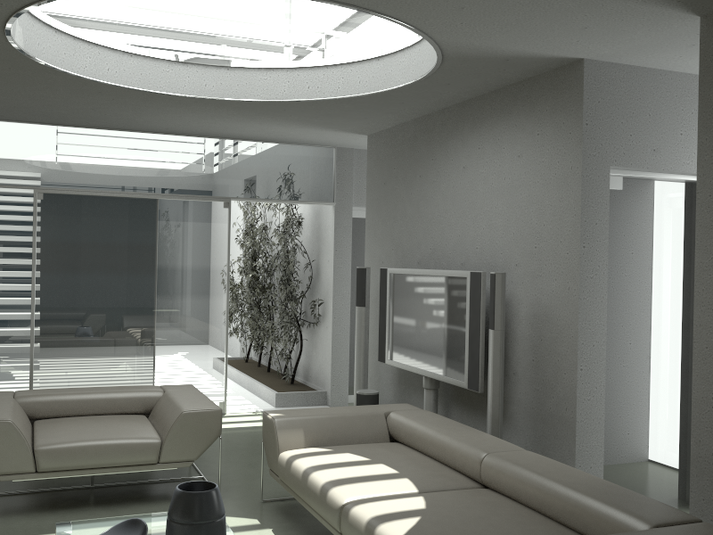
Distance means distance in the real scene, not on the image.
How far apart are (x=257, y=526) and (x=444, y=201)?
109 inches

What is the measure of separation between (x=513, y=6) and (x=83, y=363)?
5265 millimetres

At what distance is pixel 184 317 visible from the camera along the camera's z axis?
758 cm

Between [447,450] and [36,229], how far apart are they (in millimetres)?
4582

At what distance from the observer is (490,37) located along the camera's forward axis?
412 centimetres

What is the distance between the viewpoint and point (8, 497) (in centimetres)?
492

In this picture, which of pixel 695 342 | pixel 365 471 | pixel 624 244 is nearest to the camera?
pixel 695 342

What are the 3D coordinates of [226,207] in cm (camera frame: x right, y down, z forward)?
(-127, -59, 771)

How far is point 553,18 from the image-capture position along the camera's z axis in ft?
12.4

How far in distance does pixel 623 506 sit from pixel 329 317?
5375 mm

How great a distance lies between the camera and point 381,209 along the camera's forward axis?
23.2 ft

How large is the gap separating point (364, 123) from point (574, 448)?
3401 millimetres

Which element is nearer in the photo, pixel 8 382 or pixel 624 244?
pixel 624 244

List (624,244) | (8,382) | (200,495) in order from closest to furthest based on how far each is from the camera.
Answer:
(200,495) < (624,244) < (8,382)

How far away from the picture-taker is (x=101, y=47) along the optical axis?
5.32 m

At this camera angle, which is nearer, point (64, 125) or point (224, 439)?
point (224, 439)

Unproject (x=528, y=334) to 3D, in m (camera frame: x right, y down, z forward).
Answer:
(1.07, 0.42, 4.96)

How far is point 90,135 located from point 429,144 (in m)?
3.20

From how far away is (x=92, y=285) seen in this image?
725 centimetres

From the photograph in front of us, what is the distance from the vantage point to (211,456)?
6.06m

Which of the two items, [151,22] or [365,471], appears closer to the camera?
[365,471]

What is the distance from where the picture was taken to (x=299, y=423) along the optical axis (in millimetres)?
4745

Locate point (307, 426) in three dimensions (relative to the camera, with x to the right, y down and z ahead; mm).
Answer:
(-297, 954, 4748)
